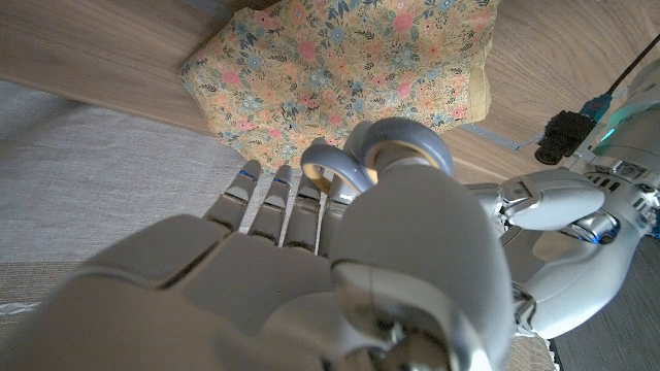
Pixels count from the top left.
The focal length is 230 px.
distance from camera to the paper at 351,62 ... 314 millimeters
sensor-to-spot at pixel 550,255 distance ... 180 millimeters
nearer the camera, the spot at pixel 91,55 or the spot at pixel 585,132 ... the spot at pixel 585,132
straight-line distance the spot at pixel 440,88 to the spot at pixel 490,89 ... 126 millimeters
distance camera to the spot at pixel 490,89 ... 421 millimeters
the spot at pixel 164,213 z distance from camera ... 409 millimeters
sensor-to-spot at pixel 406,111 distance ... 400 millimeters
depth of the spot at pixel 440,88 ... 371 millimeters
